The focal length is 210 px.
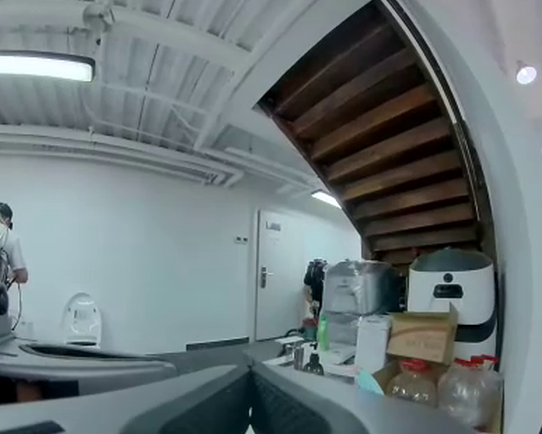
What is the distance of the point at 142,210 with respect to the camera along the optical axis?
2274 mm

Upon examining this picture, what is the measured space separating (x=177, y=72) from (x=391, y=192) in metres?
2.24

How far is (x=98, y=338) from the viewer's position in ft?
4.87

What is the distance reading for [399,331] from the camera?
3.035ft

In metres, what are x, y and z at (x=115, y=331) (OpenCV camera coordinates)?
(-1.688, 1.161, 1.714)

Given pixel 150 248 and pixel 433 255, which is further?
pixel 150 248

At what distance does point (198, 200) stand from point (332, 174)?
169.2cm

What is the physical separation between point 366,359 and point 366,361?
0.02 meters

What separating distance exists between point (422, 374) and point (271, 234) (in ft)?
8.95

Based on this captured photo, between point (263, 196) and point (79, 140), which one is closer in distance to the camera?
point (79, 140)

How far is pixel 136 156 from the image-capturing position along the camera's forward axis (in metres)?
2.09

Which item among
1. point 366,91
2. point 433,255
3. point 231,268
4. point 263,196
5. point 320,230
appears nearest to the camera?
point 433,255

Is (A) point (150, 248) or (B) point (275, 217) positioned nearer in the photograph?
(A) point (150, 248)

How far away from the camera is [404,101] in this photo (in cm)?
138.1

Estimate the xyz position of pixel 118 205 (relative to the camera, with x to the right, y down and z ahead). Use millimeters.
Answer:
(-1736, -204, 2125)

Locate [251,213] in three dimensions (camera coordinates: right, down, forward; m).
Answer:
(-0.292, -0.057, 3.186)

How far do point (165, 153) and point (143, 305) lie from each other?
1.71 metres

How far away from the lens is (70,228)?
5.743ft

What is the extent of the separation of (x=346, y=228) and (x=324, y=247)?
0.89m

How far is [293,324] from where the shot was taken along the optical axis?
3119 mm

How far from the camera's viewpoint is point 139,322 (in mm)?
1895

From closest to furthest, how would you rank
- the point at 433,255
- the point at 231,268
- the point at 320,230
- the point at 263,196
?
the point at 433,255 < the point at 231,268 < the point at 263,196 < the point at 320,230

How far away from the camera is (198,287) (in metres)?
2.42
